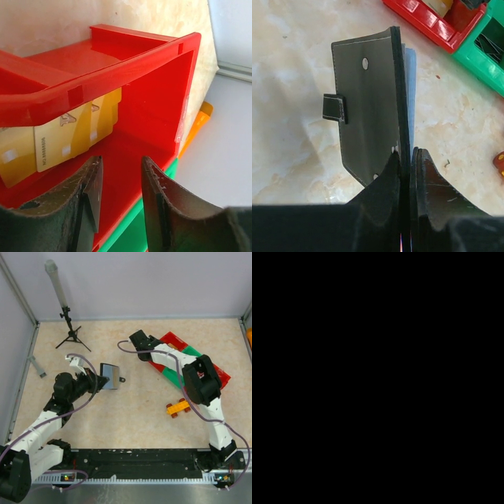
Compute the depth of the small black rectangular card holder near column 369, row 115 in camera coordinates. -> Approx. 15.4 centimeters
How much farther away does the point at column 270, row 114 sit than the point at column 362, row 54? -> Approx. 12.2 centimeters
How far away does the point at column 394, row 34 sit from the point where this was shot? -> Approx. 11.4 centimeters
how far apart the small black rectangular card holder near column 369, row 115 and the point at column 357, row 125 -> Approx. 2.7 centimeters
